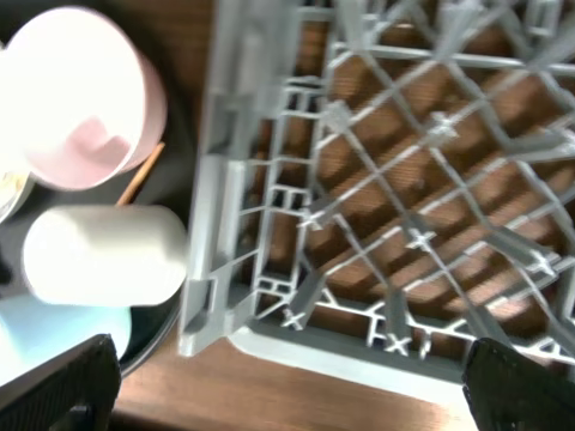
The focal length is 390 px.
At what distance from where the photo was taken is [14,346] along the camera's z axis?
0.816ft

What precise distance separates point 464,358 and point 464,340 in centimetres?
1.3

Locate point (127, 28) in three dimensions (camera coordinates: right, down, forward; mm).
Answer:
(-125, -147, 304)

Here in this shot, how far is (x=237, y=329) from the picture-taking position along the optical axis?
0.856 feet

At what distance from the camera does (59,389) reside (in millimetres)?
72

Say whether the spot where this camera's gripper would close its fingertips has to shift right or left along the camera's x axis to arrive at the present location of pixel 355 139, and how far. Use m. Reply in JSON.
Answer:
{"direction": "right", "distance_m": 0.044}

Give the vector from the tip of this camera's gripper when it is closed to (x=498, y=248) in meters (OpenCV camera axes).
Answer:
(0.119, -0.016, 0.123)

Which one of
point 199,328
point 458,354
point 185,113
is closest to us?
point 199,328

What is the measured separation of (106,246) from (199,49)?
16.0cm

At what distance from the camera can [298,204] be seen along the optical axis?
28.0cm

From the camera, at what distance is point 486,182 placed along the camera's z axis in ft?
0.833

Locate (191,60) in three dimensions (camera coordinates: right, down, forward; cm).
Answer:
(-7.3, -11.8, 29.5)

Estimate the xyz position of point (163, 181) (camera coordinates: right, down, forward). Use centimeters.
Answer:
(-9.8, -2.7, 31.0)

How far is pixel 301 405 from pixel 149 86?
0.264 metres

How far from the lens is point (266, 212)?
0.906 ft

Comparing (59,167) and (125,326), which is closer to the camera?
(59,167)

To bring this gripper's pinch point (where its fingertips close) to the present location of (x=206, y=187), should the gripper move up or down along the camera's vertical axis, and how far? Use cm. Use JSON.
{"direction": "up", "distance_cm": 4.9}

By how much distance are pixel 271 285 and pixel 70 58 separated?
0.225m

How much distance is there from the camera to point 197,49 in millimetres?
293

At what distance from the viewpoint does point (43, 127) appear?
0.301 meters

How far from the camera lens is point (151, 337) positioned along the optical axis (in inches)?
12.61

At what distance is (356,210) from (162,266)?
0.468ft

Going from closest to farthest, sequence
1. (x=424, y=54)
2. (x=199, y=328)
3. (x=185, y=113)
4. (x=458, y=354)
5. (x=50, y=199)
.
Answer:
(x=199, y=328) → (x=424, y=54) → (x=458, y=354) → (x=185, y=113) → (x=50, y=199)

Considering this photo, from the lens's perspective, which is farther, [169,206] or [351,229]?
[169,206]

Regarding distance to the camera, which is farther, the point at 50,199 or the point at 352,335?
the point at 50,199

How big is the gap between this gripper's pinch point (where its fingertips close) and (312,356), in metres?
0.182

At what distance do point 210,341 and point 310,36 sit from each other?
8.25 inches
